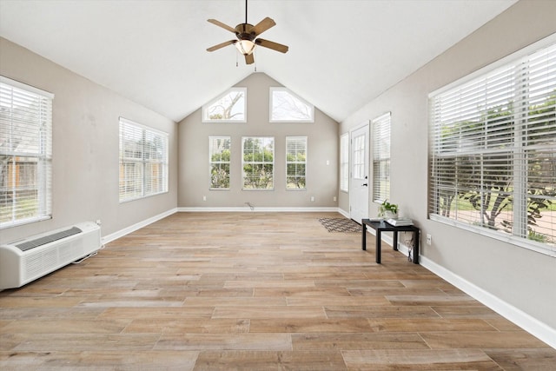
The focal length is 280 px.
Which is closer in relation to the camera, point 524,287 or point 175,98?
point 524,287

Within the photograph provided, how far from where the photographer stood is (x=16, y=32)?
2.73 m

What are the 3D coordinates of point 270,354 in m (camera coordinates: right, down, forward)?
(-0.05, 1.04, 1.75)

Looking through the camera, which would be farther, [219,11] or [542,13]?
[219,11]

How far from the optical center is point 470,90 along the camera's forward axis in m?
2.65

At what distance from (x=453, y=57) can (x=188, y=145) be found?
21.1ft

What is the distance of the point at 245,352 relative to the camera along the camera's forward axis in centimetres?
177

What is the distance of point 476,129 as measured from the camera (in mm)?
2594

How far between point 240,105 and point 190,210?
319cm

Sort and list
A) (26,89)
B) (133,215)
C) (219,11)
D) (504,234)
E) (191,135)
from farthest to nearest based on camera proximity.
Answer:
(191,135) → (133,215) → (219,11) → (26,89) → (504,234)

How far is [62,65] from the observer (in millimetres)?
3461

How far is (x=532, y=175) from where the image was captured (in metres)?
2.02

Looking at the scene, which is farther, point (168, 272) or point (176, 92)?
point (176, 92)

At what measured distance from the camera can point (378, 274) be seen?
3066 millimetres

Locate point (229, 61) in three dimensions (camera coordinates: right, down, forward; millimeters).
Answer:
(-961, -2476, 5652)

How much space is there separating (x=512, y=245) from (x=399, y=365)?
4.32ft

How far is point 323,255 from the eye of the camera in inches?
150

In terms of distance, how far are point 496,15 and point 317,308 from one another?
9.14ft

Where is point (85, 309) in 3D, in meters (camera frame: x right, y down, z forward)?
(-1.56, 1.01, 2.30)

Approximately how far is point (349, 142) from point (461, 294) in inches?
175

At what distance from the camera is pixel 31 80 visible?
3047mm

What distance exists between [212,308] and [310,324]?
81cm

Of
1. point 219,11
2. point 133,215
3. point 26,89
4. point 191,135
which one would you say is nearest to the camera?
point 26,89
